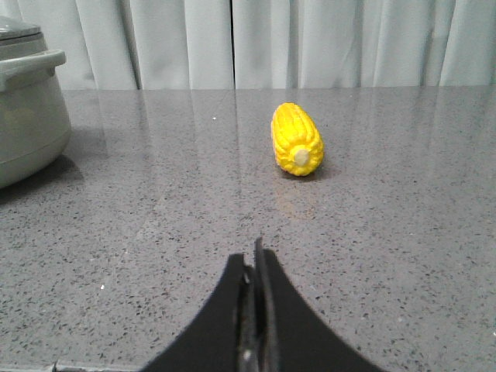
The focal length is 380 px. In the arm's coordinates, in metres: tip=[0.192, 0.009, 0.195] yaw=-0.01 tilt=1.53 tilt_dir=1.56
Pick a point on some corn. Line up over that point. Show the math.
Corn: at (297, 139)
Spot straight below the gripper: below the image
Gap right in the image ≈ 0.042 m
Gap up in the image ≈ 0.248 m
Image right, in the arm's axes = (cos(yaw), sin(yaw)) = (cos(-0.01), sin(-0.01)) = (1.000, -0.010)
Image up, in the arm's axes = (-sin(yaw), cos(yaw)) = (0.010, 1.000)
Move = gap right * image right + gap up * image up = 0.042 * (1.000, -0.010) + 0.248 * (0.010, 1.000) = (0.044, 0.248) m
Goal = tip + move = (0.192, 0.009) + (0.044, 0.248) = (0.236, 0.257) m
Distance to move = sqrt(0.044^2 + 0.248^2) = 0.252 m
Lined up already (within 0.02 m)? 0.252 >= 0.02, so no
